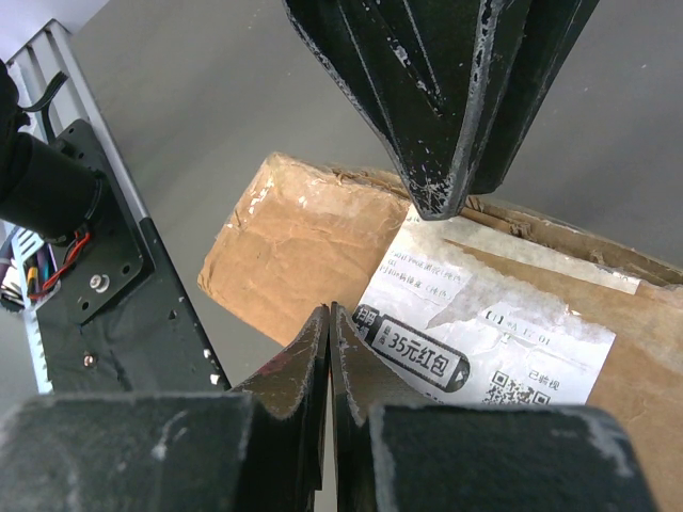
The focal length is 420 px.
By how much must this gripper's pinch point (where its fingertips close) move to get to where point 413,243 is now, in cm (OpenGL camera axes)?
(3.0, 2.6, -0.2)

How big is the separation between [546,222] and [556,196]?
84 mm

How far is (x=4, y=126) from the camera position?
0.831 ft

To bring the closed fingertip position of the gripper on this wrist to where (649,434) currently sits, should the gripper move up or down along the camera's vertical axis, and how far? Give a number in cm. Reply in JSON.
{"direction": "down", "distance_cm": 2.5}

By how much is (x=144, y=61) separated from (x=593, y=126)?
1.261 ft

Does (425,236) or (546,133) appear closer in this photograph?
(425,236)

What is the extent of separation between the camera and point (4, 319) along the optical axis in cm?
33.8

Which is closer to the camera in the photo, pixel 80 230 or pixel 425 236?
pixel 425 236

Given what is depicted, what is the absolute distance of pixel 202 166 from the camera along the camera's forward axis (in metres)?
0.31

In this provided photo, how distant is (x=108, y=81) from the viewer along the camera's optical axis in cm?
40.7

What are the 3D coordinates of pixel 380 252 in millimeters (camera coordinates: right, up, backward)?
(14, 3, -155)

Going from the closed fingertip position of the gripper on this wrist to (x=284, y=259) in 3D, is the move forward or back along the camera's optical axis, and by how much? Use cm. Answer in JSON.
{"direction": "forward", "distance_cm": 2.0}

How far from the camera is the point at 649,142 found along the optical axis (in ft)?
0.66

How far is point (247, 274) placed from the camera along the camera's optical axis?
0.569 feet

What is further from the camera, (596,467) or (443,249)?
(443,249)

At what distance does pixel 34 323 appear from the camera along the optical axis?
318mm

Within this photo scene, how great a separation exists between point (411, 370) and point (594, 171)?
5.85 inches

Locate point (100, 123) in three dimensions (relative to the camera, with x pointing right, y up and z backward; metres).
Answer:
(-0.222, 0.126, -0.382)

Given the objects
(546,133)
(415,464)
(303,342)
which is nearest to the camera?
(415,464)

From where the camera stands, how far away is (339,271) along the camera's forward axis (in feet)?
0.52

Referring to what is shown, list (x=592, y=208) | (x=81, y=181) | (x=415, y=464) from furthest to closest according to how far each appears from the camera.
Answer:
(x=81, y=181) > (x=592, y=208) > (x=415, y=464)

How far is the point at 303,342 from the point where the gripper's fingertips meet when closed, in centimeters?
4.3

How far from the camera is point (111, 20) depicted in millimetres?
445

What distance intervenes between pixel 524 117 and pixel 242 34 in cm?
30.6

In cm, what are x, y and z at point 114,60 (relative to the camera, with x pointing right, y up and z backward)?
(-22.8, 20.0, -41.5)

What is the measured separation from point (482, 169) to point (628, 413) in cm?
8.1

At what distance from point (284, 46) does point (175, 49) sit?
124 mm
